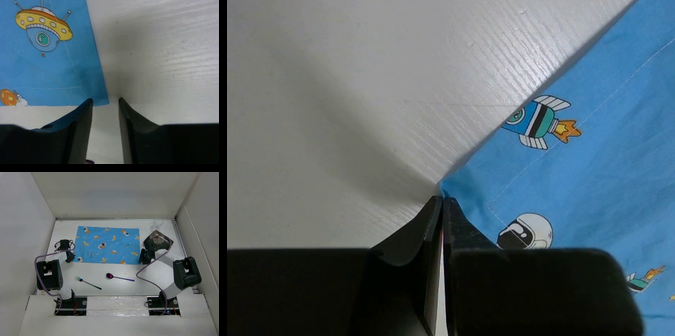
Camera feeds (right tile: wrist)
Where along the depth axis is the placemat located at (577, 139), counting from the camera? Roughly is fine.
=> 142 mm
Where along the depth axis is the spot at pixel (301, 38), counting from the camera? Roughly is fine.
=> 111 mm
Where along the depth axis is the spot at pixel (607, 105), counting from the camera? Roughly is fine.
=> 137 mm
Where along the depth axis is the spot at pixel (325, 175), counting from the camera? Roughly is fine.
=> 136 mm
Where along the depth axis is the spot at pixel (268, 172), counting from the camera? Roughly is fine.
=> 131 mm
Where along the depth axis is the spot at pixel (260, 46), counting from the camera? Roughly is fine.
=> 110 mm
